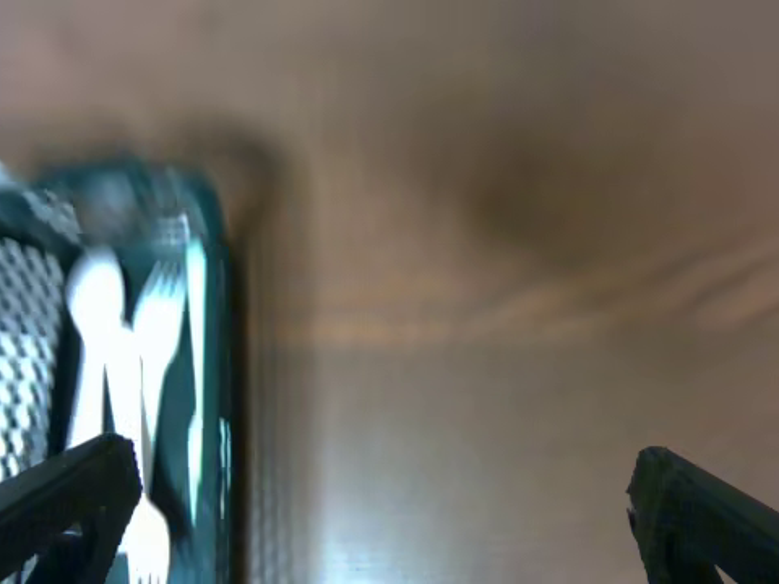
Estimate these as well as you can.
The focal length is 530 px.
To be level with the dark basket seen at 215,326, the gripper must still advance 147 mm.
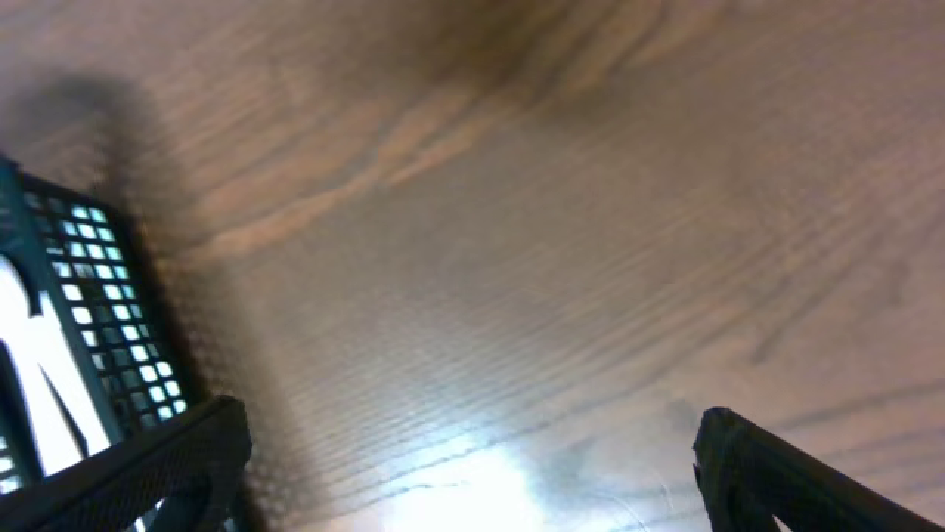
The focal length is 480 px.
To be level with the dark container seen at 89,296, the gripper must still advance 139 mm.
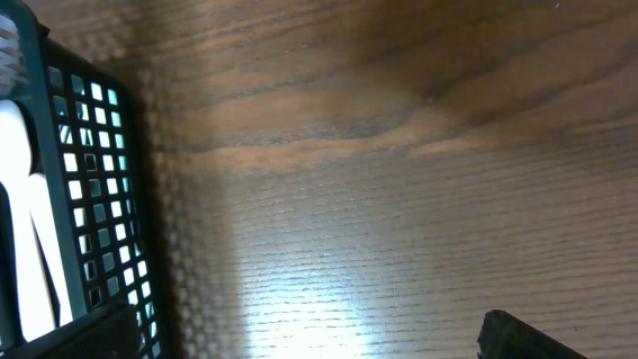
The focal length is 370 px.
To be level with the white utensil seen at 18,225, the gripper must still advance 132 mm.
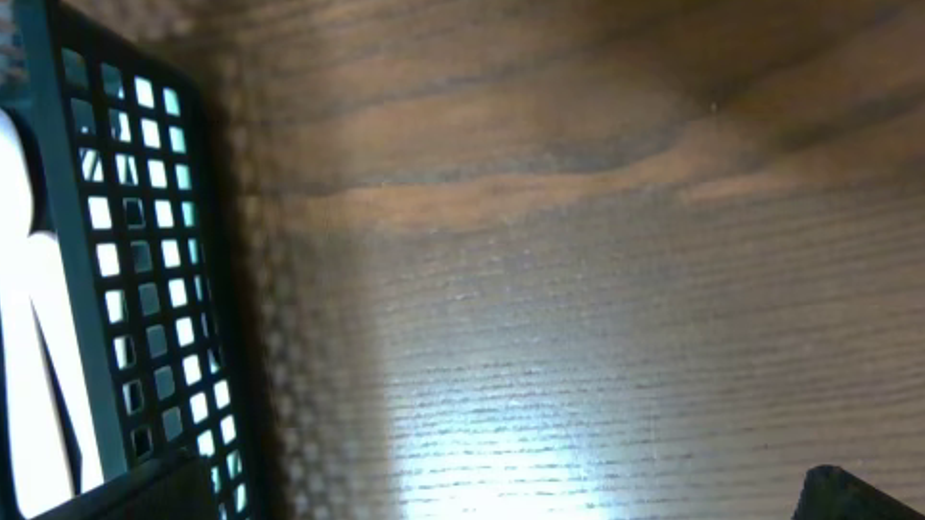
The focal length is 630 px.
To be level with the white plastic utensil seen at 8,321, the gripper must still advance 132 mm.
